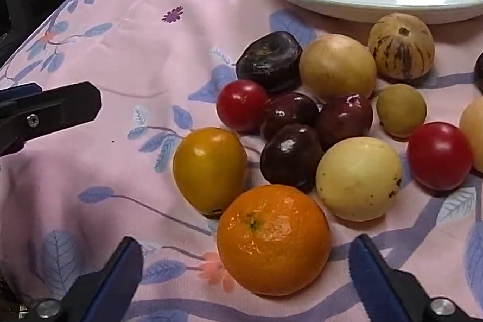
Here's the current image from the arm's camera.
Q: From this photo, how wide is the mandarin located at x=273, y=233?
[1] 0.6 inches [2] 1.8 inches [3] 2.9 inches [4] 1.1 inches
A: 2
Q: At what distance from the camera does the mandarin located at x=273, y=233 appear?
[1] 2.5 inches [2] 4.7 inches [3] 1.3 inches [4] 0.7 inches
A: 2
